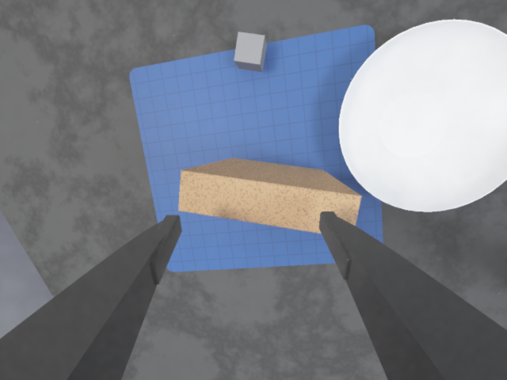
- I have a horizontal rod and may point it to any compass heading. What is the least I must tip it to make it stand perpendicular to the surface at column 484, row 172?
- 43°
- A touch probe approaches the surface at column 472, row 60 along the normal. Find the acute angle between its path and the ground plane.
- 52°
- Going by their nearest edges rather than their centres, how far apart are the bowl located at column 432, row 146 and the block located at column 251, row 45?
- 9.6 cm
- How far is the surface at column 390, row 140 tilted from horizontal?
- 0°
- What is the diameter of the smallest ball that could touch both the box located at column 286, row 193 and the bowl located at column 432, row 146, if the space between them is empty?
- 2.0 cm
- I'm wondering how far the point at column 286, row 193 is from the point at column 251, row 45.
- 19.2 cm
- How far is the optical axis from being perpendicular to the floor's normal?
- 77°
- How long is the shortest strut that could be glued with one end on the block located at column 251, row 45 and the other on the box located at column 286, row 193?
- 10.5 cm
